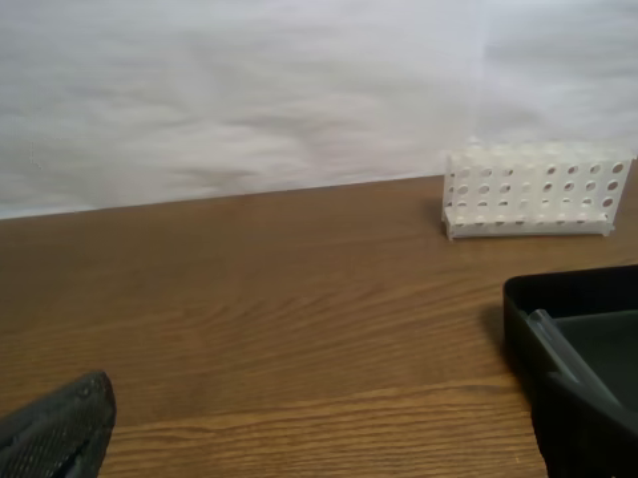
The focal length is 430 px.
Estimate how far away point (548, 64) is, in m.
0.588
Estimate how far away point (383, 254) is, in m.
0.472
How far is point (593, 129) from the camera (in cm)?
64.3
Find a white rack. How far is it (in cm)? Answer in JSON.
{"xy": [532, 187], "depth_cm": 46.4}
